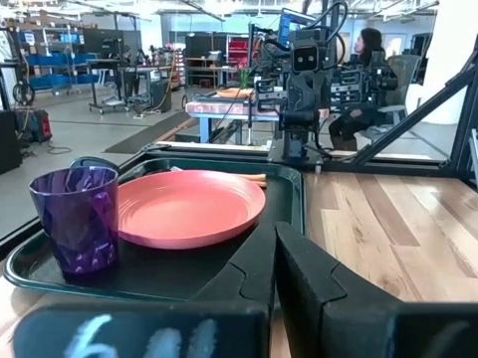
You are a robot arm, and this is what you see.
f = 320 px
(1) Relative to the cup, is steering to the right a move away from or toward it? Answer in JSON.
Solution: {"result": "away from"}
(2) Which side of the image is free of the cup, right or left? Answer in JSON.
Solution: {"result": "right"}
